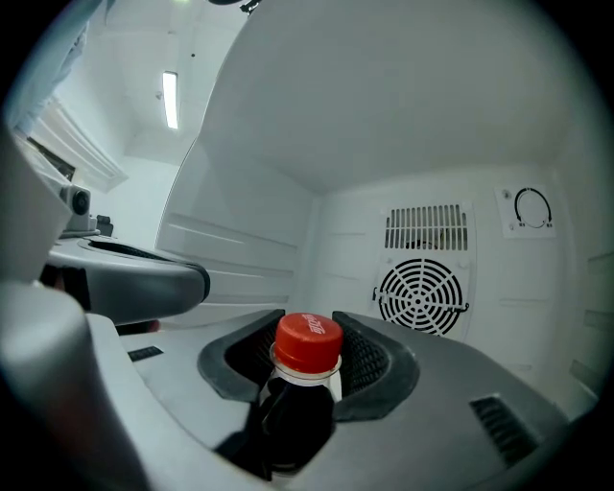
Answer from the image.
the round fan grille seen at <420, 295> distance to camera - 12.4 cm.
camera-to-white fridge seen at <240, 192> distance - 17.2 cm.
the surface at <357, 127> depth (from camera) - 10.7 cm.
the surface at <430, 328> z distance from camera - 11.0 cm.
